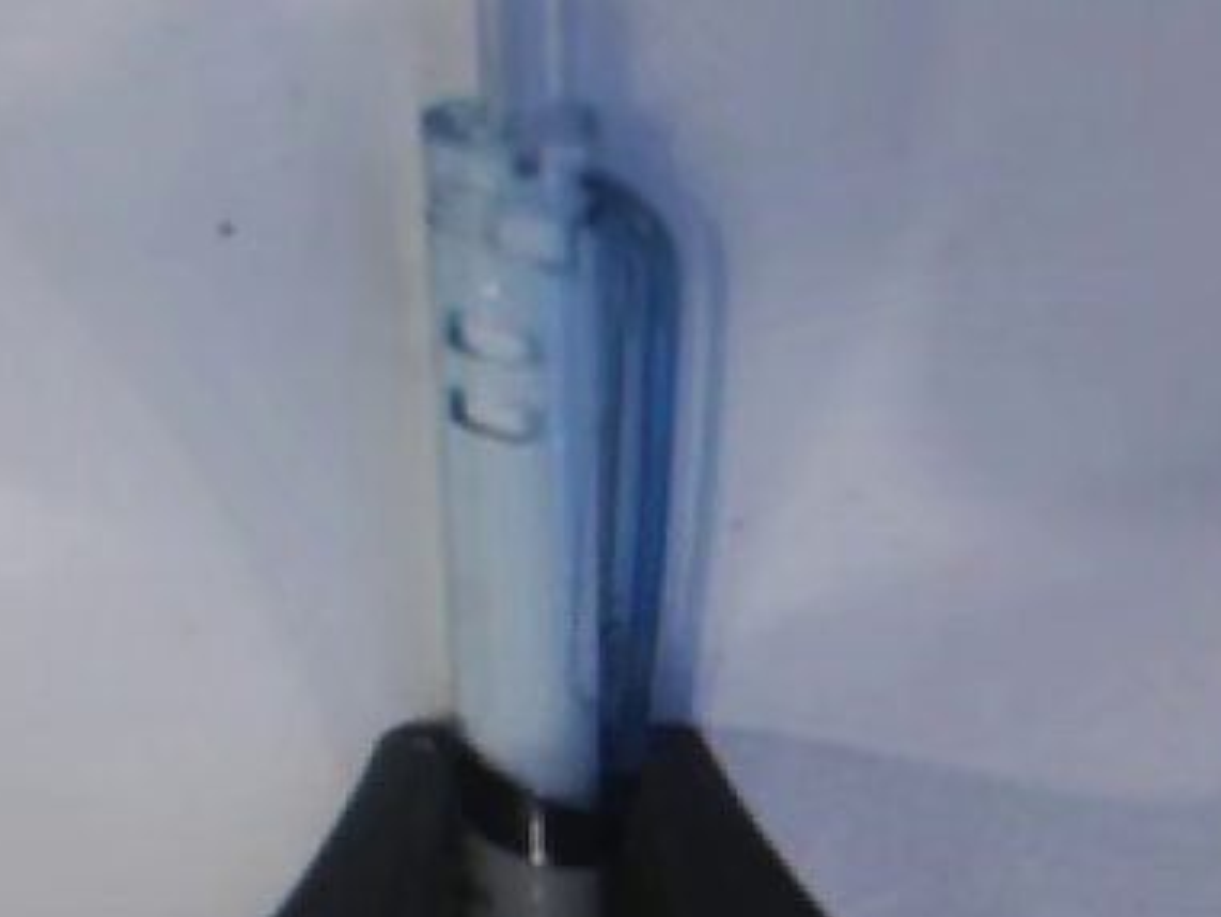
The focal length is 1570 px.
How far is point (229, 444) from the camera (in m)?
0.109
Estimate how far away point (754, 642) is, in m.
0.112
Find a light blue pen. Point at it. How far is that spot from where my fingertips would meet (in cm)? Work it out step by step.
Where the fingertips would meet: pixel (529, 774), depth: about 12.1 cm
Light blue pen: pixel (549, 258), depth: about 9.4 cm
Forward = object depth - fingertip depth = 9.4 - 12.1 = -2.7 cm
Right of the fingertips: about 0.1 cm
Down from the fingertips: about -3.7 cm
Total distance = sqrt(forward^2 + right^2 + down^2) = sqrt((-2.7)^2 + 0.1^2 + (-3.7)^2) = 4.6 cm
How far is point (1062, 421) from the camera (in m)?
0.104
